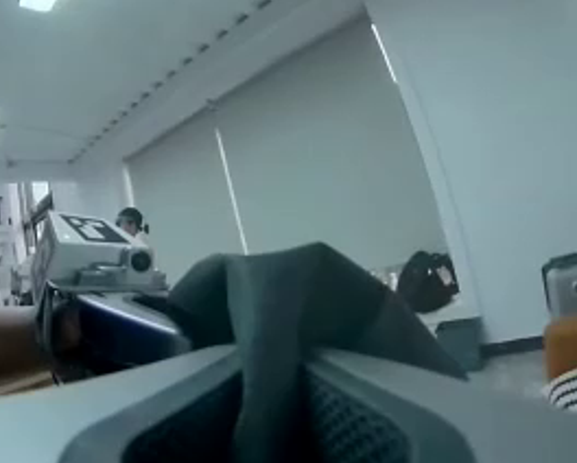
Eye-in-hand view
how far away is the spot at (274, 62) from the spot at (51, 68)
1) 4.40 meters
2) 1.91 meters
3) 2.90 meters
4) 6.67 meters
2

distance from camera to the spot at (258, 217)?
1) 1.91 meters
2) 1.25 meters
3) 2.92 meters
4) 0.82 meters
3

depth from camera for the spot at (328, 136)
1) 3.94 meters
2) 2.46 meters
2

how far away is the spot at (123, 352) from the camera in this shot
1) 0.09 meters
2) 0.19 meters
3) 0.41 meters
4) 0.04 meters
2

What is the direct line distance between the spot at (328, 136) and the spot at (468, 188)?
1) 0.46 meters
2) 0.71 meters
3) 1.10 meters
3

